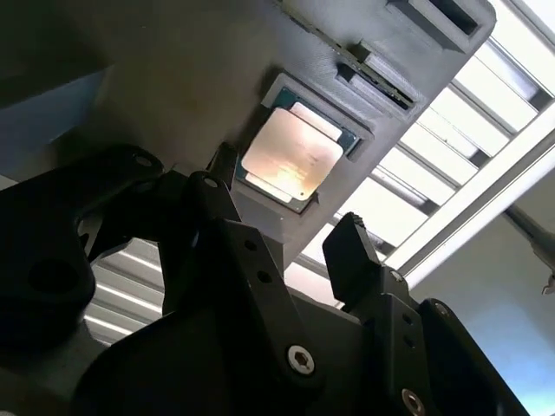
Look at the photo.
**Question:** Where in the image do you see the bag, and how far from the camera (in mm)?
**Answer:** I don't see any bag in this image.

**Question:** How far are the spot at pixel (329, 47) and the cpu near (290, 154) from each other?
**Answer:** 54 mm

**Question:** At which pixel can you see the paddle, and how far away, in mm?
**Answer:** I don't see the paddle anywhere in the frame.

